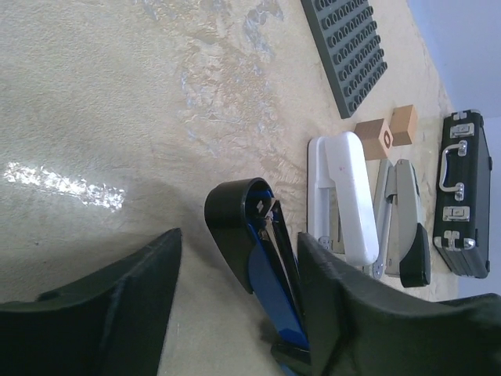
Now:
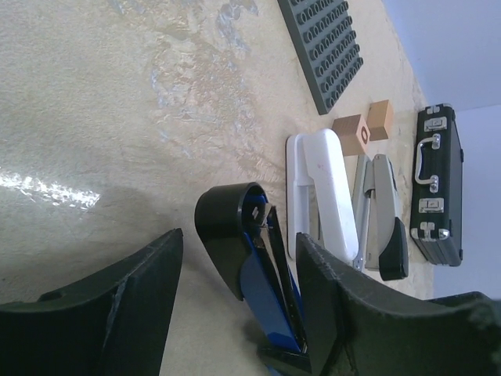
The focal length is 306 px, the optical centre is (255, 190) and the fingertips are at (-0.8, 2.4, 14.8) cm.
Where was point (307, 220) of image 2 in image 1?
[327, 222]
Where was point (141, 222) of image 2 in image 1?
[168, 216]
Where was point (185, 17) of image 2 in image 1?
[214, 22]
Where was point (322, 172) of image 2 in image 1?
[344, 175]
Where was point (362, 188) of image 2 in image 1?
[384, 193]
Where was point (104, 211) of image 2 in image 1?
[134, 204]
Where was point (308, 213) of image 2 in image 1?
[328, 215]
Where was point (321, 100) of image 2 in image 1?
[344, 104]
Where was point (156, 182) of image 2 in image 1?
[183, 179]
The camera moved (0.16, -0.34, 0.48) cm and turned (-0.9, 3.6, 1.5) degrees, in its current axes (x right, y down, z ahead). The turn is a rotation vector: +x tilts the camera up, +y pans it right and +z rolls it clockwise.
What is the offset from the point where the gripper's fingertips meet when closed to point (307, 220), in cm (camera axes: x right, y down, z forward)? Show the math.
Same point in image 1: (327, 222)
Lens distortion: small
Without the rotation = (327, 222) rotated by (0.9, -3.6, -1.5) degrees = (308, 215)
Parallax in y = 215 − 220 = -5 px, too small to triangulate
Estimated depth ≈ 24.8 cm
Right of the camera = (x − centre x) × depth / focal length = (307 − 255) × 24.8 / 306 = 4.2 cm
Down from the camera = (y − centre y) × depth / focal length = (220 − 190) × 24.8 / 306 = 2.4 cm
Offset = (right, down, depth) − fingertips = (4.2, 2.4, 24.8) − (-0.8, 2.4, 14.8) = (5.0, 0.0, 10.0) cm
Is that point where the fingertips would close? no
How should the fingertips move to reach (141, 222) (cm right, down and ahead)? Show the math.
Same point in image 1: (168, 216)
Lens distortion: small
Without the rotation = (168, 216) rotated by (0.9, -3.6, -1.5) degrees = (148, 214)
Parallax in y = 214 − 222 = -8 px, too small to triangulate
Estimated depth ≈ 15.2 cm
Right of the camera = (x − centre x) × depth / focal length = (141 − 255) × 15.2 / 306 = -5.7 cm
Down from the camera = (y − centre y) × depth / focal length = (222 − 190) × 15.2 / 306 = 1.6 cm
Offset = (right, down, depth) − fingertips = (-5.7, 1.6, 15.2) − (-0.8, 2.4, 14.8) = (-4.9, -0.8, 0.4) cm
Is that point where the fingertips would close? maybe
